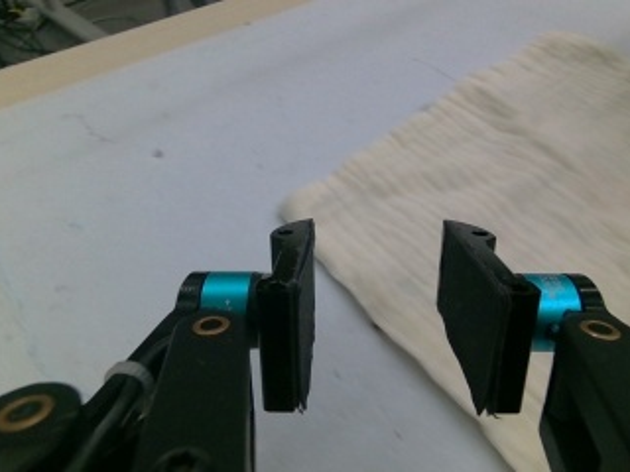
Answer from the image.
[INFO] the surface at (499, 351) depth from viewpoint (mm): 74
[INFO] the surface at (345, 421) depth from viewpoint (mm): 159
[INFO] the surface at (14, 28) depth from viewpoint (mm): 1284
